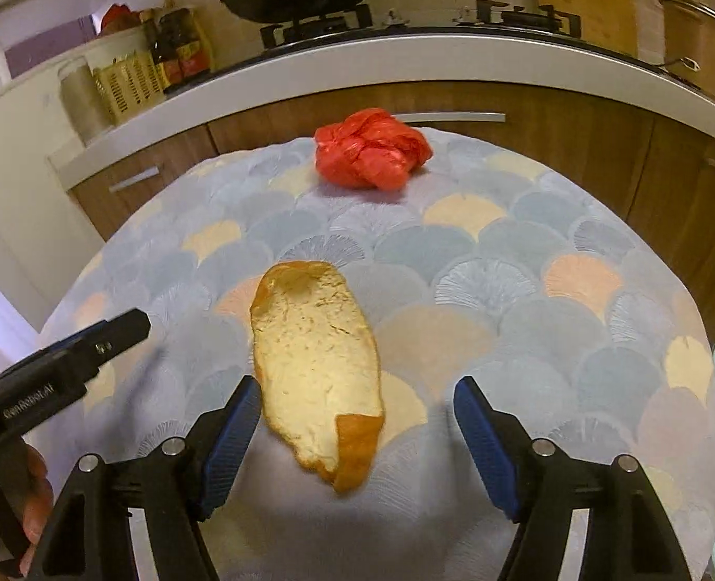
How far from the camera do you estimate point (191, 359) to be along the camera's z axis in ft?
0.549

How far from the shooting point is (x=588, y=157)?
0.304 meters

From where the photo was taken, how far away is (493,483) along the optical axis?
7.1 cm

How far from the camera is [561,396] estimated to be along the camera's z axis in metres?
0.118

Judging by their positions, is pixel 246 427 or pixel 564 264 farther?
pixel 564 264

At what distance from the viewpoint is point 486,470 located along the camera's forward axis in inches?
3.06

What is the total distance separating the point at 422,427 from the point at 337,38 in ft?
1.509

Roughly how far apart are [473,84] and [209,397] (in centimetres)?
36.7

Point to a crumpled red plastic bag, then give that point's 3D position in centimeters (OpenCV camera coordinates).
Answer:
[370,149], at (0.9, -10.1, 21.6)

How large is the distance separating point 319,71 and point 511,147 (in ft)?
0.776

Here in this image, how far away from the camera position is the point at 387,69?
276mm

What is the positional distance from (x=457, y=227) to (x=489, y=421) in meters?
0.142

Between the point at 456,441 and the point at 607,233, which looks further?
the point at 607,233

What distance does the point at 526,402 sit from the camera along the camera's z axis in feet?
0.398

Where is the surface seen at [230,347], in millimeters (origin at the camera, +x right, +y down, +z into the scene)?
(-71, 32, 168)

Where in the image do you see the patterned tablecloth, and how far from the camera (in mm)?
(518,288), 160 mm

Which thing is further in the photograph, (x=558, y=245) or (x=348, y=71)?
(x=348, y=71)

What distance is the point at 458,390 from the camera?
11.2cm

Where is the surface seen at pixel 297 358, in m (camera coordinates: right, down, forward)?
(-0.025, 0.028, 0.130)
